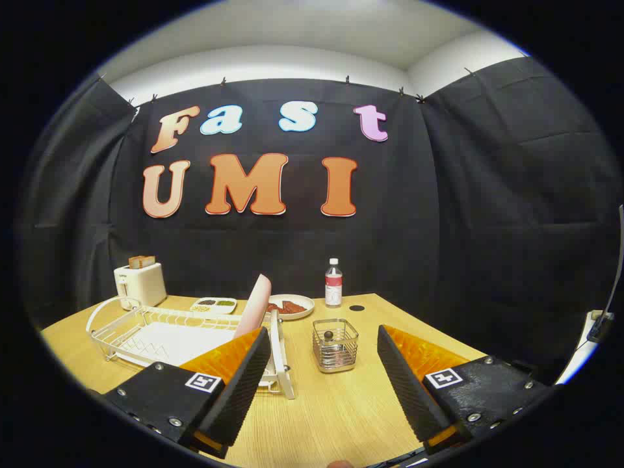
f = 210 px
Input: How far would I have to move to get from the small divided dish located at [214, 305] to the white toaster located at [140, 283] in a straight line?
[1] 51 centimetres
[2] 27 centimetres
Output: [2]
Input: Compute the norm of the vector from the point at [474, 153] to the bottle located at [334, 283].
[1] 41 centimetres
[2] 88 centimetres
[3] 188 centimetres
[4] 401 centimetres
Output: [2]
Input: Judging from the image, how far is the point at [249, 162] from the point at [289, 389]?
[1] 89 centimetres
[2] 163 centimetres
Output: [1]
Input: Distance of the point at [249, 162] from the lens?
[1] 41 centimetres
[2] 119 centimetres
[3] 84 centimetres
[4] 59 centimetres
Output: [3]
